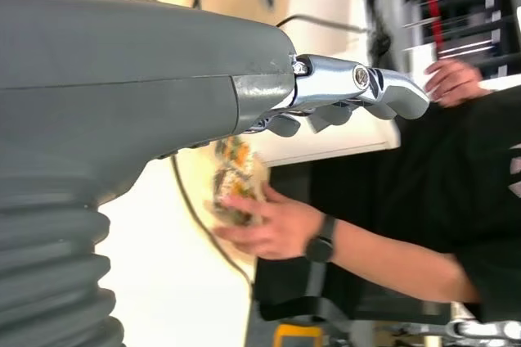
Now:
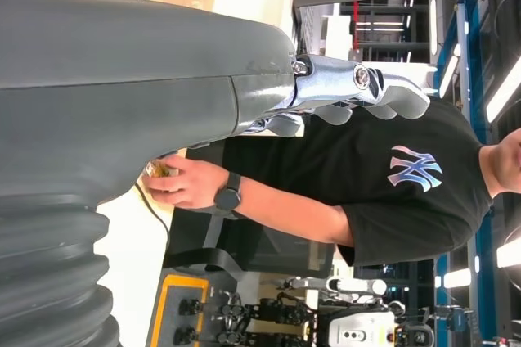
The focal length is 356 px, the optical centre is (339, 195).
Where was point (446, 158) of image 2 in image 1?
out of view
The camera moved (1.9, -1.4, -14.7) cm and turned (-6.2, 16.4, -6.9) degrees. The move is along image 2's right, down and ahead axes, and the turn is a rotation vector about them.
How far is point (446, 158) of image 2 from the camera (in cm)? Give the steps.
Match in image 1: out of view, so can't triangulate
Depth: about 74.0 cm
